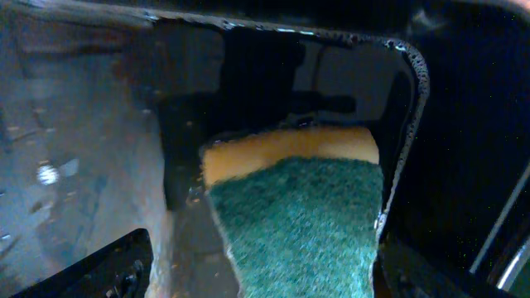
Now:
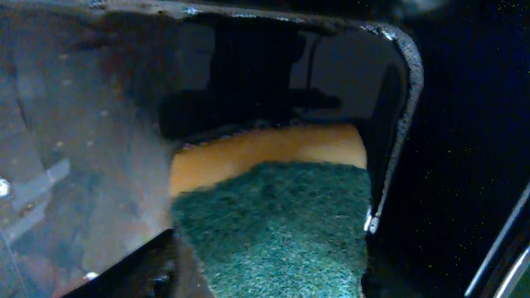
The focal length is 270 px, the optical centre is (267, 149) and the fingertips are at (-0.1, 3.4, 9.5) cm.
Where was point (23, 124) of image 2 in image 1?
[35, 124]
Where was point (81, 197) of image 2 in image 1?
[86, 198]
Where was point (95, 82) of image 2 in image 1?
[104, 85]
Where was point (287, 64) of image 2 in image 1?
[292, 70]
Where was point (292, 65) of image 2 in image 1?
[296, 71]
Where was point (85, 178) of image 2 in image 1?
[91, 179]
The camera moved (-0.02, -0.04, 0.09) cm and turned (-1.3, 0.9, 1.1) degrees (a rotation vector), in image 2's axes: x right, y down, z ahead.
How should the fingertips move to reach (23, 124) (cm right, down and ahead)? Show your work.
Same point in image 1: (35, 124)
Lens distortion: small
Without the rotation = (35, 124) rotated by (1.3, -0.9, -1.1) degrees = (26, 122)
Disparity in x = 26 - 23 = 3 px, too small to triangulate
Depth: about 8.3 cm
Right of the camera = (x - centre x) * depth / focal length = (23 - 267) * 8.3 / 270 = -7.5 cm
Down from the camera = (y - centre y) * depth / focal length = (124 - 149) * 8.3 / 270 = -0.8 cm
Offset = (right, down, depth) - fingertips = (-7.5, -0.8, 8.3) - (-0.1, 3.4, 9.5) = (-7.4, -4.2, -1.2) cm
Is that point where the fingertips would close? no
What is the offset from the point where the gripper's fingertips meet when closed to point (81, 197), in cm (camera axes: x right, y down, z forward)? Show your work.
Same point in image 1: (86, 198)
Lens distortion: small
Without the rotation = (86, 198) rotated by (1.3, -0.9, -1.1) degrees = (81, 196)
Disparity in y = 196 - 197 = -1 px, too small to triangulate
Depth: about 9.4 cm
Right of the camera = (x - centre x) * depth / focal length = (81 - 267) * 9.4 / 270 = -6.5 cm
Down from the camera = (y - centre y) * depth / focal length = (197 - 149) * 9.4 / 270 = 1.7 cm
Offset = (right, down, depth) - fingertips = (-6.5, 1.7, 9.4) - (-0.1, 3.4, 9.5) = (-6.4, -1.7, -0.1) cm
Is that point where the fingertips would close? no
